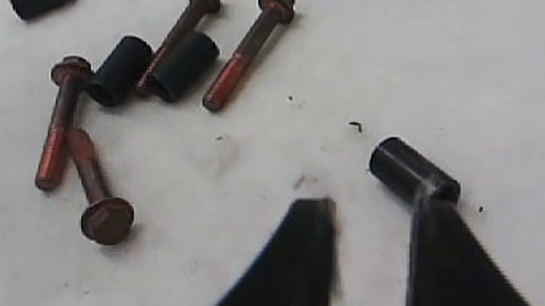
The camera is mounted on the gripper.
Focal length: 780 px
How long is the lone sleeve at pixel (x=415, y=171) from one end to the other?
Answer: 37 millimetres
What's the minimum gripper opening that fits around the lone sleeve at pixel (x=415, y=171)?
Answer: 18 millimetres
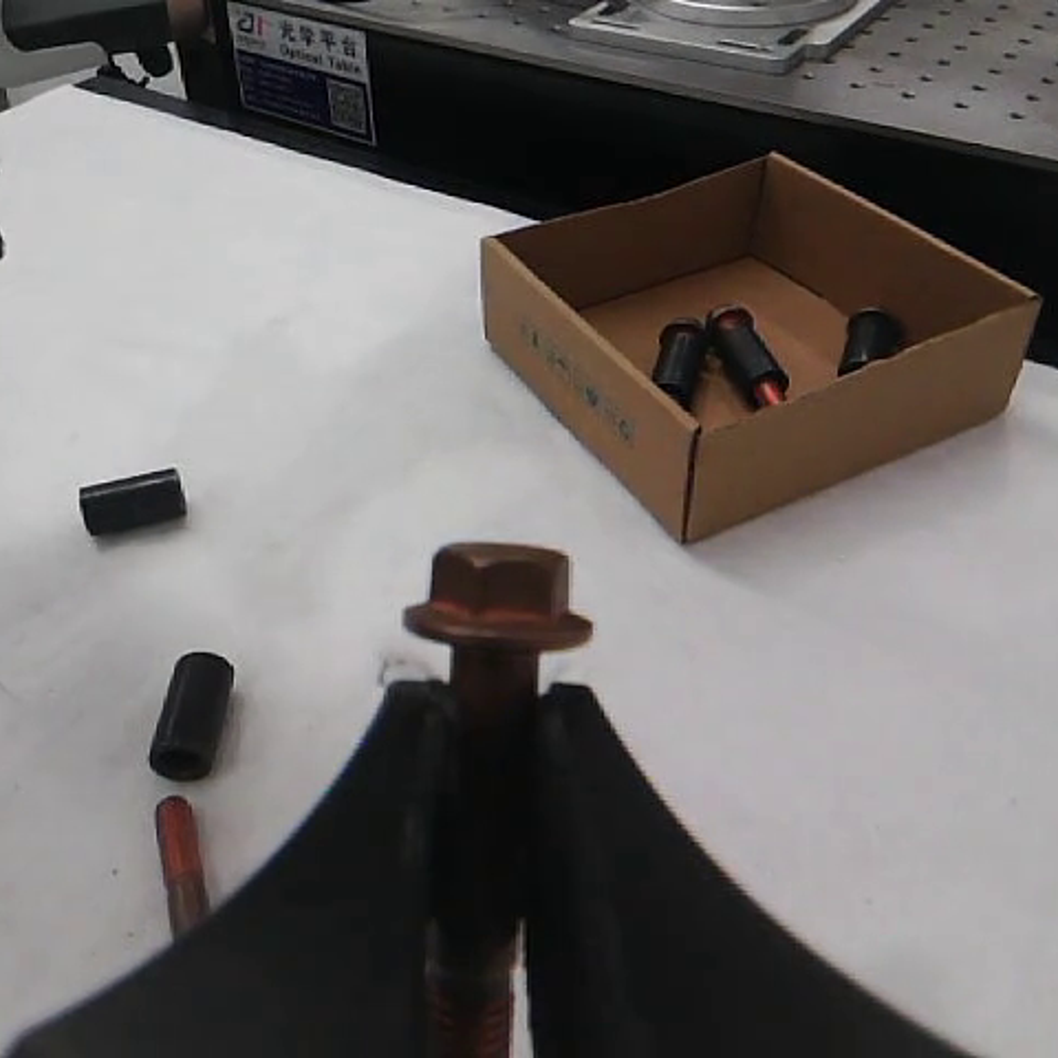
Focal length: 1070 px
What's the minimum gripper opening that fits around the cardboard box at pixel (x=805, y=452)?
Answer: 168 millimetres
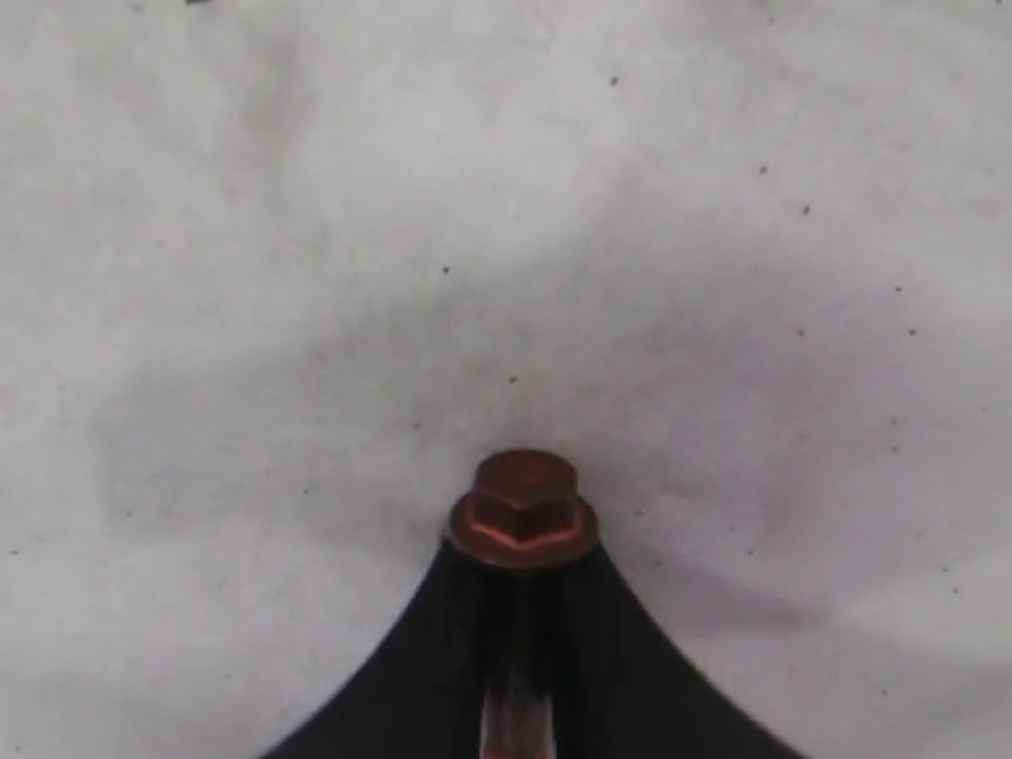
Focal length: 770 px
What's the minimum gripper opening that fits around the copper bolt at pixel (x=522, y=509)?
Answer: 20 millimetres
